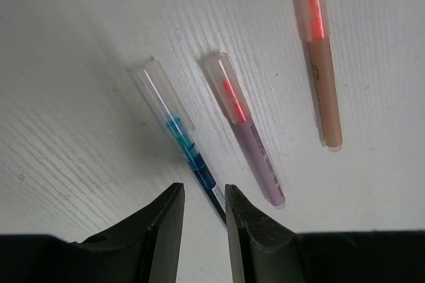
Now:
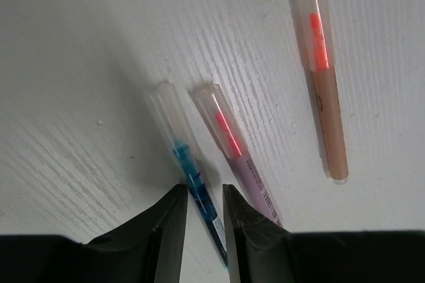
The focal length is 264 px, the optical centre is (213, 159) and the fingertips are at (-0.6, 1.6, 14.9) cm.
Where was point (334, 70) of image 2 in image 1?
[329, 40]
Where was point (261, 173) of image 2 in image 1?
[263, 140]
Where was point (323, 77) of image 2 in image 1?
[319, 47]
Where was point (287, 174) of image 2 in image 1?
[286, 142]
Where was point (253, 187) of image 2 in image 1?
[256, 152]
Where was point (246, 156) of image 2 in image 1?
[250, 122]
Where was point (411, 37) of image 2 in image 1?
[397, 12]
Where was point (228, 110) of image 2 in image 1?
[233, 78]
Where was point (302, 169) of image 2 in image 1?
[300, 137]
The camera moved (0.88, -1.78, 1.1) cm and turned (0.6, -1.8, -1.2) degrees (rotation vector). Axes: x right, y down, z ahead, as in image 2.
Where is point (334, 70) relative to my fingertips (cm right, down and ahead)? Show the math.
Match in image 1: (329, 40)
Lens distortion: small
Without the rotation = (329, 40) rotated by (-0.6, 1.8, 1.2) degrees = (341, 44)
Disparity in y = 44 − 70 = -26 px
Pixels from centre = 44 − 159 = -115 px
Depth = (focal length × move down − pixels from centre × move ahead) ÷ disparity = (264 × (-1.78) − (-115) × 1.1) ÷ (-26) = (-469.92 − (-126.5)) ÷ (-26) = -343.42 ÷ (-26) = 13.2 cm
Right of the camera = (x − centre x) × depth ÷ focal length = (334 − 213) × 13.2 ÷ 264 = 6.0 cm
Down from the camera = (y − centre y) × depth ÷ focal length = (70 − 159) × 13.2 ÷ 264 = -4.5 cm
From the fingertips = (right, down, depth) − fingertips = (6.0, -4.5, 13.2) − (-0.6, 1.6, 14.9) = (6.6, -6.1, -1.7) cm
Is that point where the fingertips would close? no
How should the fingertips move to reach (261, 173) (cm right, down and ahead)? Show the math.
Match in image 1: (263, 140)
Lens distortion: small
Without the rotation = (263, 140) rotated by (-0.6, 1.8, 1.2) degrees = (272, 144)
Disparity in y = 144 − 173 = -29 px
Pixels from centre = 144 − 159 = -15 px
Depth = (focal length × move down − pixels from centre × move ahead) ÷ disparity = (264 × (-1.78) − (-15) × 1.1) ÷ (-29) = (-469.92 − (-16.5)) ÷ (-29) = -453.42 ÷ (-29) = 15.6 cm
Right of the camera = (x − centre x) × depth ÷ focal length = (261 − 213) × 15.6 ÷ 264 = 2.8 cm
Down from the camera = (y − centre y) × depth ÷ focal length = (173 − 159) × 15.6 ÷ 264 = 0.8 cm
From the fingertips = (right, down, depth) − fingertips = (2.8, 0.8, 15.6) − (-0.6, 1.6, 14.9) = (3.4, -0.8, 0.7) cm
Is that point where the fingertips would close? maybe
